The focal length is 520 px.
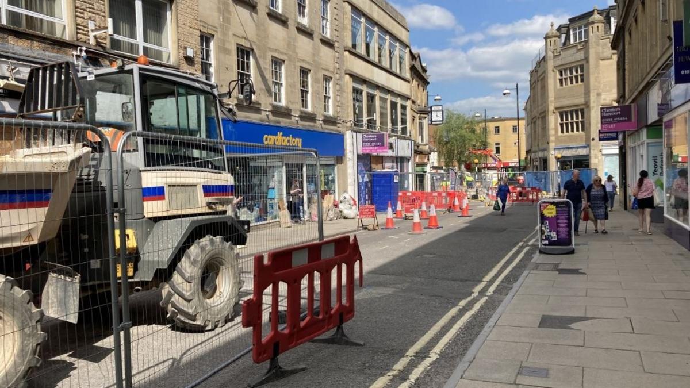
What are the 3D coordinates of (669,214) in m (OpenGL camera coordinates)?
(8.40, -0.52, -13.43)

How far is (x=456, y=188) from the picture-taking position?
30.6 metres

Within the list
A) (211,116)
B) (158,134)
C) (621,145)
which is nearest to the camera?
(158,134)

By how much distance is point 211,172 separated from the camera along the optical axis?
594cm

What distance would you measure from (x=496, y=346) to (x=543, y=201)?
22.4 feet

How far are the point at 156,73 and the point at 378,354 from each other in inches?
162

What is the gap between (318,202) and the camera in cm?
652

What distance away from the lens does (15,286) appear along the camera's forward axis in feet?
12.3

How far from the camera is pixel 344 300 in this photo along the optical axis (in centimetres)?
693

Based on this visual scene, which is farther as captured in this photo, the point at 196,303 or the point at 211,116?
the point at 211,116

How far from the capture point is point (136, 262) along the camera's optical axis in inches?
203

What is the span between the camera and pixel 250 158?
5895 millimetres

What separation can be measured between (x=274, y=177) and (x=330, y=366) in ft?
7.57

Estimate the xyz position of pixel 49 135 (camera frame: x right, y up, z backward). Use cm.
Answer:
(-239, 48, -421)

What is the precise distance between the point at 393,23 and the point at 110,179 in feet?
104

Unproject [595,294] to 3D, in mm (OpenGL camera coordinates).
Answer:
(3559, -1422, -7379)

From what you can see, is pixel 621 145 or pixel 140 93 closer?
pixel 140 93

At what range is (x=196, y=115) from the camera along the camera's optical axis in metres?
6.71

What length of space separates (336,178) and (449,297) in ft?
58.0

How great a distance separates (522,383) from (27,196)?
412cm

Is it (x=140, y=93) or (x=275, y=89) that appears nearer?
(x=140, y=93)

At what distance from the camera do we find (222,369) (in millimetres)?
4781

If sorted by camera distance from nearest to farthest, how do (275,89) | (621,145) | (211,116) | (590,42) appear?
(211,116), (275,89), (621,145), (590,42)
